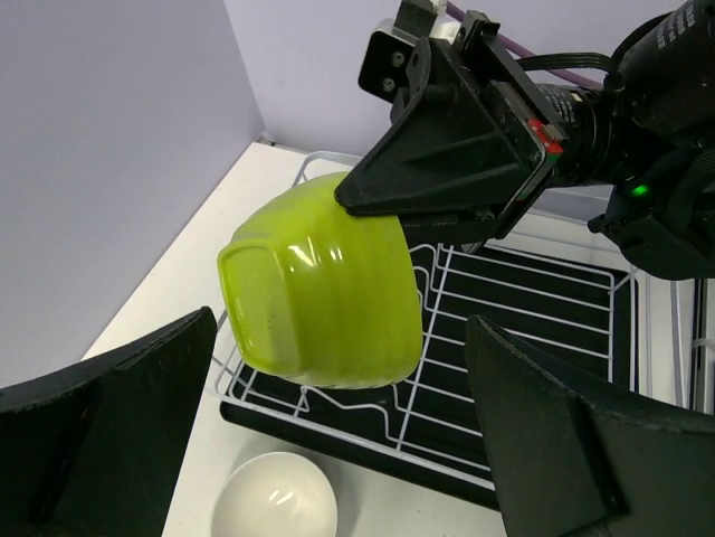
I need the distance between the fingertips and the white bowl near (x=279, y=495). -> 36.2cm
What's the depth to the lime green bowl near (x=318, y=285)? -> 16.4cm
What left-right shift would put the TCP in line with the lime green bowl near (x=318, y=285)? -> left: 0.8cm
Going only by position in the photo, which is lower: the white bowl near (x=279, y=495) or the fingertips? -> the white bowl near (x=279, y=495)
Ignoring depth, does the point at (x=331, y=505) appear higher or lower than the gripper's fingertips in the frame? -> lower
